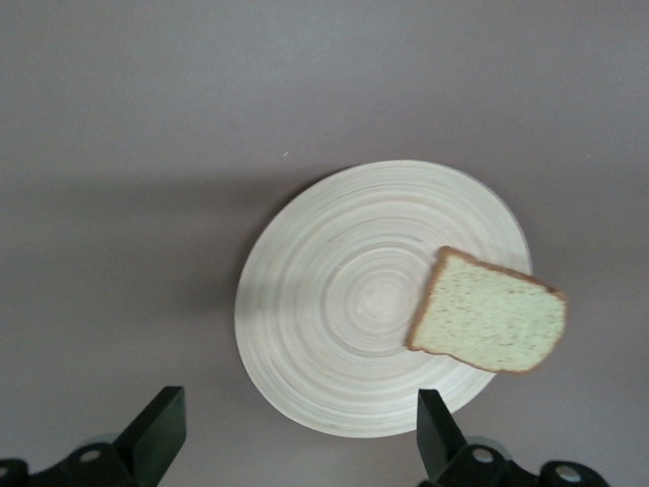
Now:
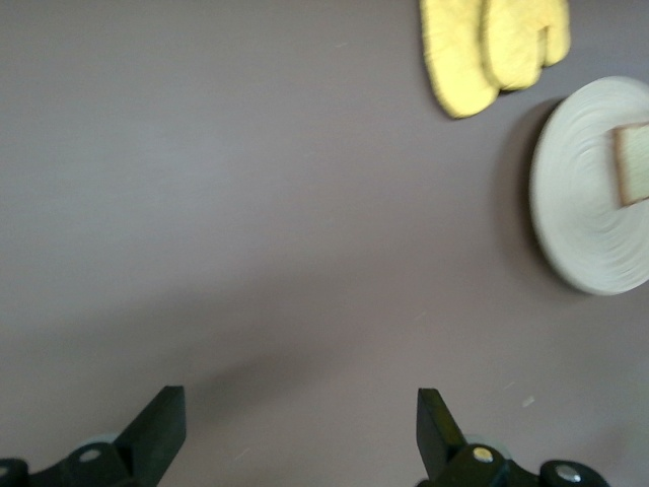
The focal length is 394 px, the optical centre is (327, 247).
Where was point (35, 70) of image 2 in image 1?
out of view
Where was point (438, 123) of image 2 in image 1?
out of view
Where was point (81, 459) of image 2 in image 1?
on the gripper
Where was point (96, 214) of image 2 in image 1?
[456, 74]
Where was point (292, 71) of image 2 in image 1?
out of view
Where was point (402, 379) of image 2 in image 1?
[630, 314]
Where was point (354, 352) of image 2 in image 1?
[604, 276]
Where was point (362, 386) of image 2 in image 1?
[596, 308]
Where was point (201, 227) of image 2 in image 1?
[534, 114]
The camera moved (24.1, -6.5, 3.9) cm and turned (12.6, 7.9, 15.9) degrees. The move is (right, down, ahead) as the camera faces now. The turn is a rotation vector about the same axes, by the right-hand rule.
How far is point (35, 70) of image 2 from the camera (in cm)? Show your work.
Match in image 1: out of view, so can't triangulate
Estimated depth ≈ 33.7 cm
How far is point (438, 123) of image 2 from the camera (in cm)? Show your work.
Match in image 1: out of view, so can't triangulate
Estimated depth ≈ 48.2 cm
